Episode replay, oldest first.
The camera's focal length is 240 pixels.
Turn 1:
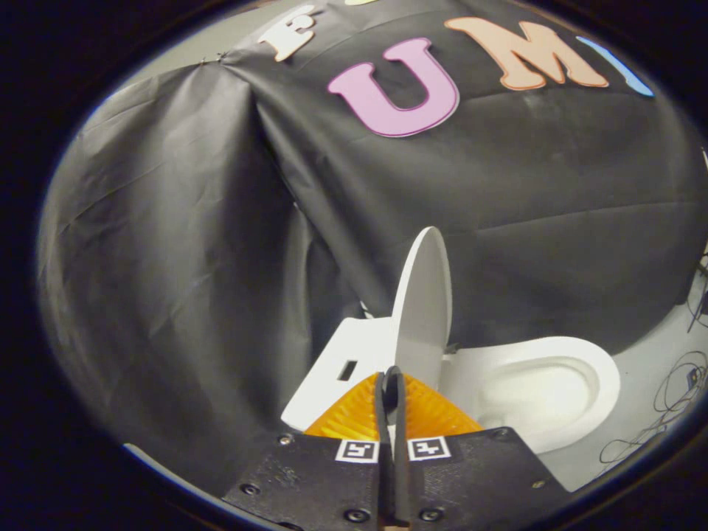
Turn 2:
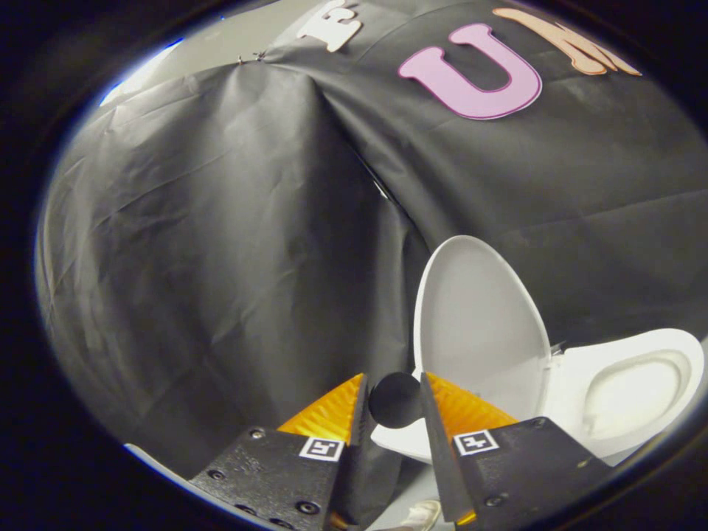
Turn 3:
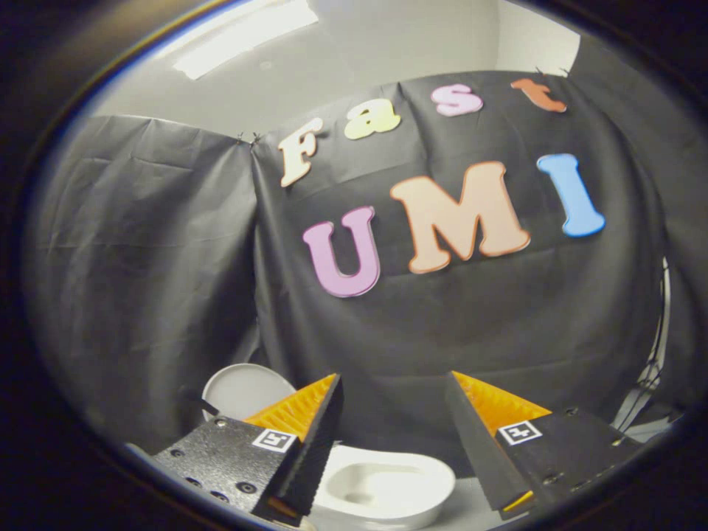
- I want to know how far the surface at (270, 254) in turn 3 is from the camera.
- Approximately 19in.
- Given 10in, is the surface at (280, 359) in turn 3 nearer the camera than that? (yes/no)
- No.
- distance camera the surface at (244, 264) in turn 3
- Approximately 19in.
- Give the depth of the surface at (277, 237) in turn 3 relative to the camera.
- Approximately 19in.
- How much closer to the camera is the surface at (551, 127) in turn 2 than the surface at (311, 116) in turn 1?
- 7in.
